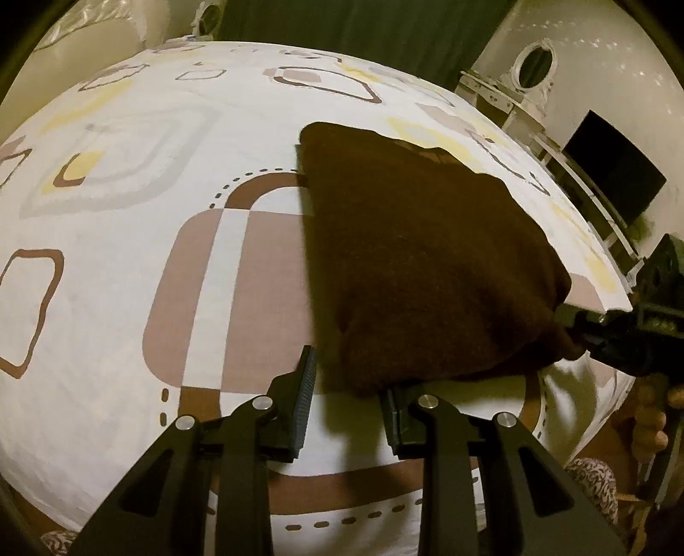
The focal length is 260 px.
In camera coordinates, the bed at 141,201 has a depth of 0.154 metres.
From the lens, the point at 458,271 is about 0.125 metres away.
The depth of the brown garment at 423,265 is 0.122 metres.
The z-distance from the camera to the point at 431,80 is 2.055 metres.
